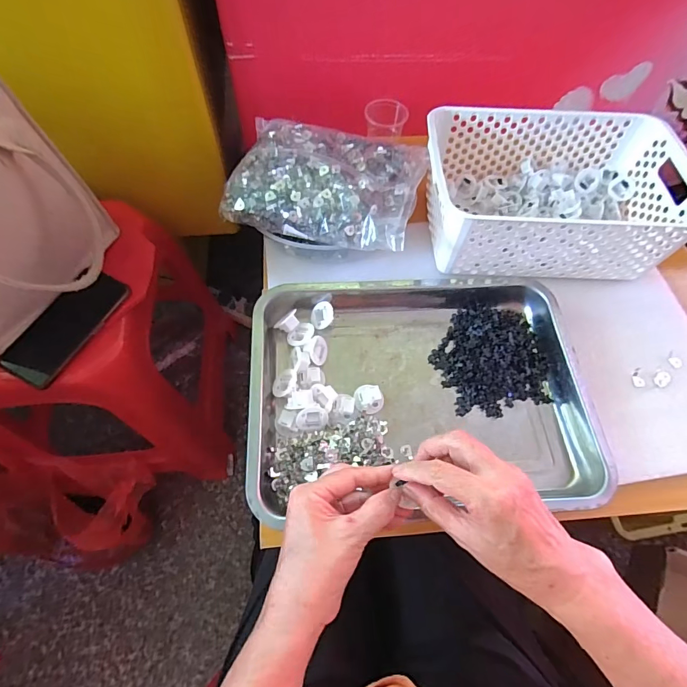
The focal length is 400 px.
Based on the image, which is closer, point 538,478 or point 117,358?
point 538,478

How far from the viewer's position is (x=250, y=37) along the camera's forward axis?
564mm

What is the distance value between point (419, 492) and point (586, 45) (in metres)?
0.69

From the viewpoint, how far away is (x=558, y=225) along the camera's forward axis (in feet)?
1.50

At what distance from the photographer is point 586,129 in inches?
22.32

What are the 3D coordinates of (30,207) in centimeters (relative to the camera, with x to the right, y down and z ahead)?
(-36.7, -16.0, 47.0)

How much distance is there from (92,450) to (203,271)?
0.60 m

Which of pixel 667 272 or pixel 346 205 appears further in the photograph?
pixel 667 272

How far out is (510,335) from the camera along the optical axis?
484 millimetres

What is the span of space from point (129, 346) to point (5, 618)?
830 millimetres

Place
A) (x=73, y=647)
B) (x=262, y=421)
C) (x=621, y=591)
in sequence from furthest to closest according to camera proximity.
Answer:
(x=73, y=647)
(x=262, y=421)
(x=621, y=591)

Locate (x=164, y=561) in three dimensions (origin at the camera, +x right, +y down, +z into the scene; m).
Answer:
(-0.401, 0.488, 0.899)

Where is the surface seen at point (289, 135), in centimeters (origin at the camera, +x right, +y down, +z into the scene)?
(-7.2, -27.6, 53.2)

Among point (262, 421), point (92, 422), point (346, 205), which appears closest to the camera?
point (262, 421)

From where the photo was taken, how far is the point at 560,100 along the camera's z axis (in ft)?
2.19

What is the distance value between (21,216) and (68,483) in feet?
2.01

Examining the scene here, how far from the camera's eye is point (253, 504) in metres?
0.38

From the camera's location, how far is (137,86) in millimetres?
746

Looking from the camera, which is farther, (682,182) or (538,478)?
(682,182)

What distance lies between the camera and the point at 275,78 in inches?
23.87

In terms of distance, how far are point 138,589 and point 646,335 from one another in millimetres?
1069

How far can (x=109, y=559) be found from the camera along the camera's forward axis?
0.91m

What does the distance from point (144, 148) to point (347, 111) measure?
42.7 centimetres
